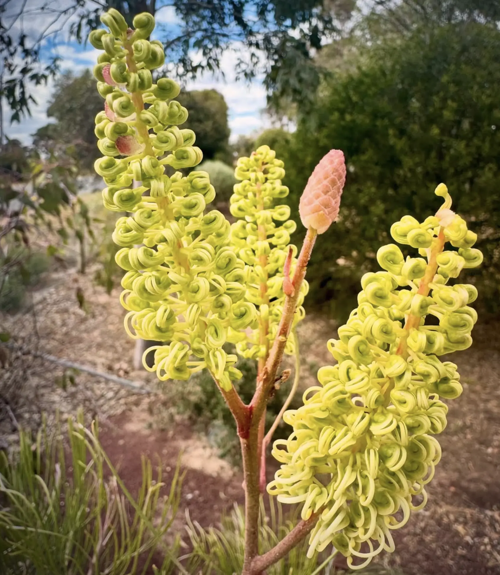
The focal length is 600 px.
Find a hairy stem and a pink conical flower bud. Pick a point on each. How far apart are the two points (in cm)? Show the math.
Hairy stem: pixel (283, 329), depth ≈ 22.6 cm
Pink conical flower bud: pixel (323, 192), depth ≈ 20.8 cm
Gap in the image plane ≈ 5.1 cm
Depth gap = 22.6 - 20.8 = 1.8 cm
Distance = √(gap in the image plane² + depth gap²) = √(5.1² + 1.8²) = 5.4 cm
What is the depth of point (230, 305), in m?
0.225
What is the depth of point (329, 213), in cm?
20.8
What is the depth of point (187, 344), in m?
0.228
